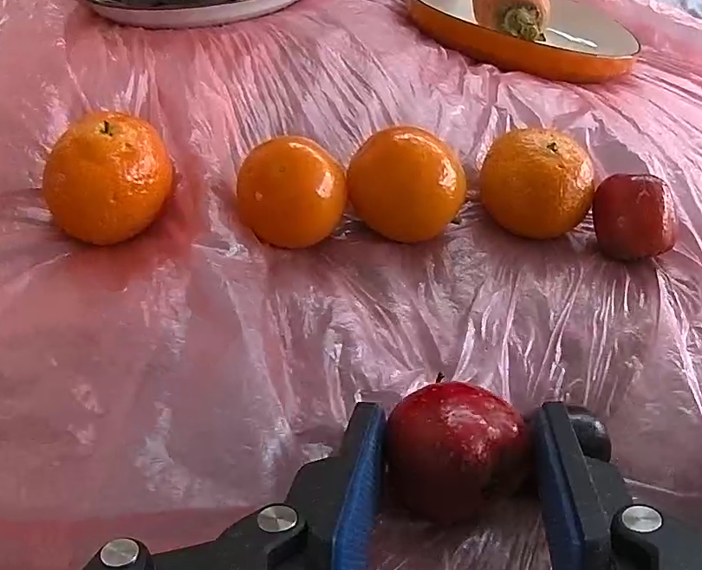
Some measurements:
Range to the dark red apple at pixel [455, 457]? 10.4 cm
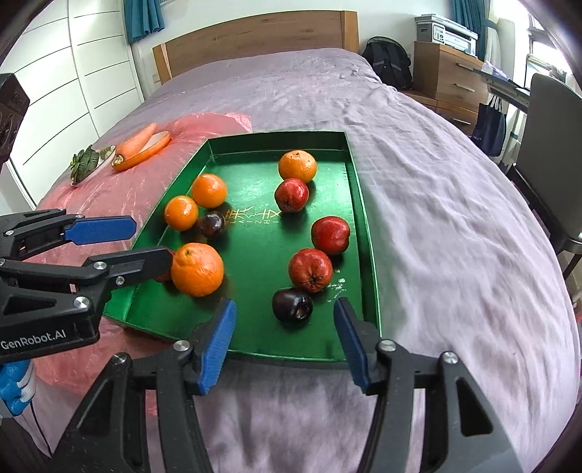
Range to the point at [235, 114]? 38.9 cm
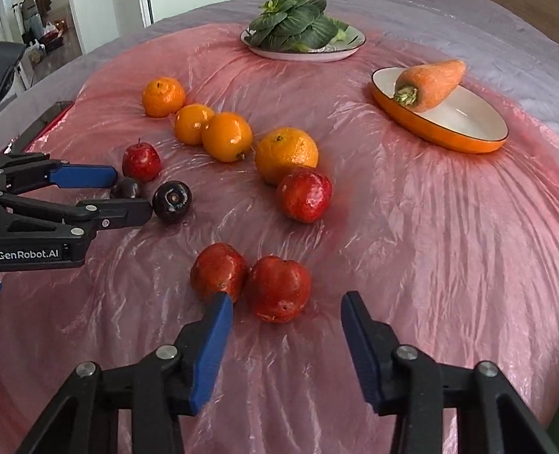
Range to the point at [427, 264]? 14.8 cm
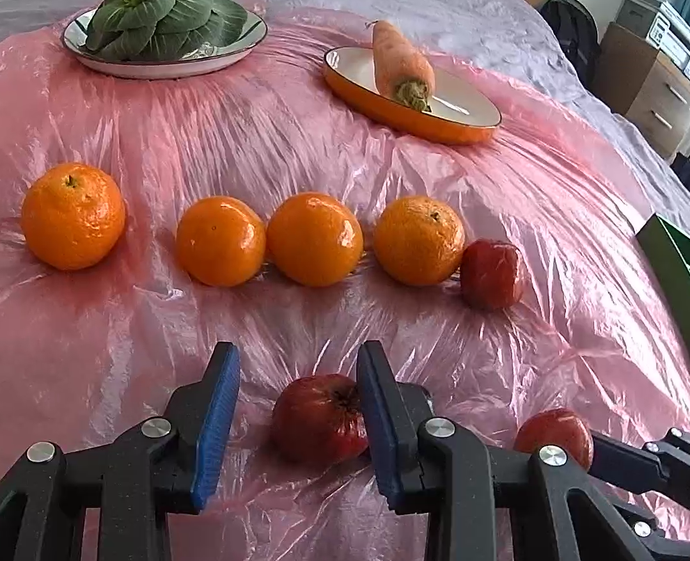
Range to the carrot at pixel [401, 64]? 27.3 cm
